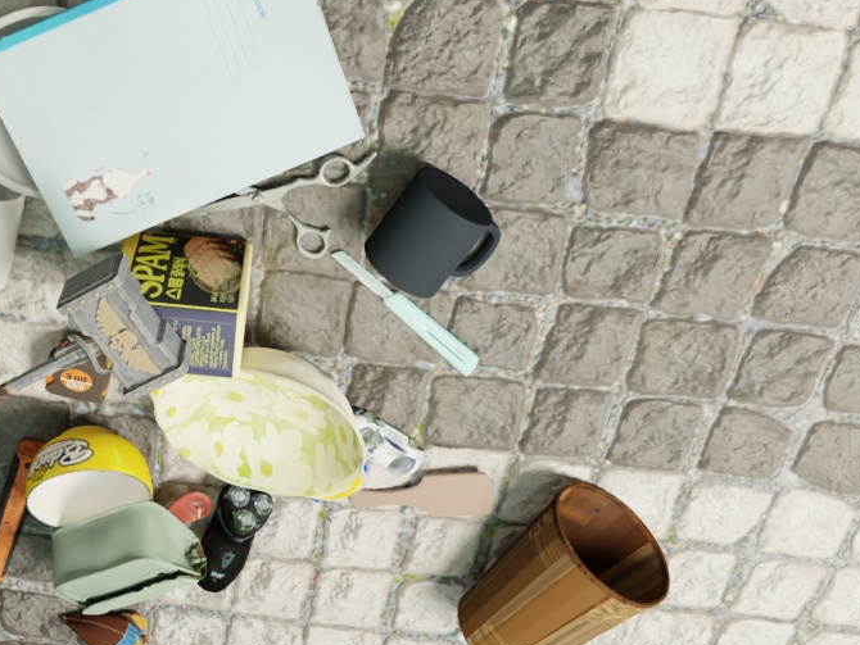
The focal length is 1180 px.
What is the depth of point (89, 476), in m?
1.071
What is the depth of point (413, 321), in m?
1.009
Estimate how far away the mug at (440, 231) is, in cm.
94.9
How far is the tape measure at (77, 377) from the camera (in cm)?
106.7
